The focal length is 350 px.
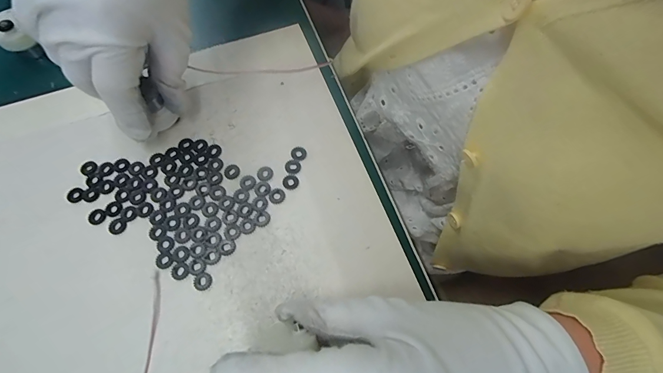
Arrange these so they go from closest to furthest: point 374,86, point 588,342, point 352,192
point 588,342
point 352,192
point 374,86

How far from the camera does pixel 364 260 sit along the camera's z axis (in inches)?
8.57

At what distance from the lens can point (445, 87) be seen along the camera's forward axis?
200 mm

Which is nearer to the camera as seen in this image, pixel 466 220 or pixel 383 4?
pixel 383 4

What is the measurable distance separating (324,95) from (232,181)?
9.4cm

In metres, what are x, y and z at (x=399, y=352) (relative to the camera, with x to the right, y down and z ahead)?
(0.028, 0.070, 0.147)

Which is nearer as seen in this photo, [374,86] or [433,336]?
[433,336]

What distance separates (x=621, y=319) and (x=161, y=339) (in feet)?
0.818

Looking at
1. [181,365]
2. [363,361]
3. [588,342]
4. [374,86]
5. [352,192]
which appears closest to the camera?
[363,361]

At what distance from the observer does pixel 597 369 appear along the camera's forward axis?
0.539 ft

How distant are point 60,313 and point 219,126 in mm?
204

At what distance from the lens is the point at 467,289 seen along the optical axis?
1.035ft

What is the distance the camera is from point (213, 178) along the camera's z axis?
0.241 meters

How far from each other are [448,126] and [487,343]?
12.1cm

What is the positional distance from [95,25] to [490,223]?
0.818ft

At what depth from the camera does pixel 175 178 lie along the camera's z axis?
0.241 metres

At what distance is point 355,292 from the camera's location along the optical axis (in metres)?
0.208

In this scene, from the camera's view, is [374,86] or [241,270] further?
[374,86]

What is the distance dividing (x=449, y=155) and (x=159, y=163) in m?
0.197

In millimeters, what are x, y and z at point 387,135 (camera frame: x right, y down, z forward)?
(46, -41, 286)

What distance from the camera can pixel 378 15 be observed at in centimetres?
21.9

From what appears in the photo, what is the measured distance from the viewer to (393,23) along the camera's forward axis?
20.7 cm

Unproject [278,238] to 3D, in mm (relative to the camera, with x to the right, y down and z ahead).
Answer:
(-34, 33, 224)
